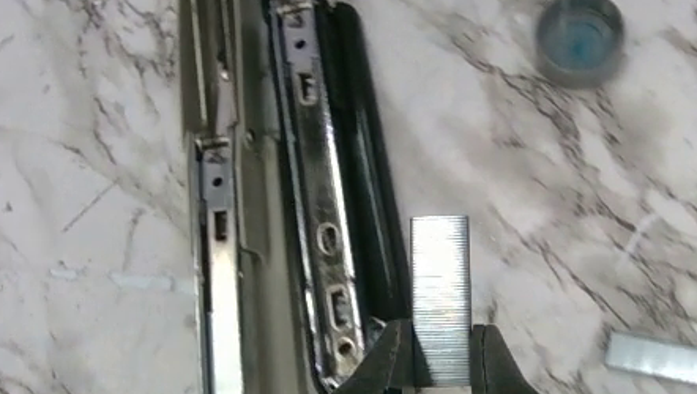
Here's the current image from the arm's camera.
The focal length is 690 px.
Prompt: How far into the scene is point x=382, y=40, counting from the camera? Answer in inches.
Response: 10.8 in

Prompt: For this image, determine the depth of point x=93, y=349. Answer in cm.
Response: 28.6 cm

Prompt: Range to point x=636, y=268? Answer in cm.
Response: 23.1 cm

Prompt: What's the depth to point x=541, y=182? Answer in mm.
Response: 246 mm

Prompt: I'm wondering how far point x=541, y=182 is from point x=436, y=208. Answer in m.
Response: 0.041 m

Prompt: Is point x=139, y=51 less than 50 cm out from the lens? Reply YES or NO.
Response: YES

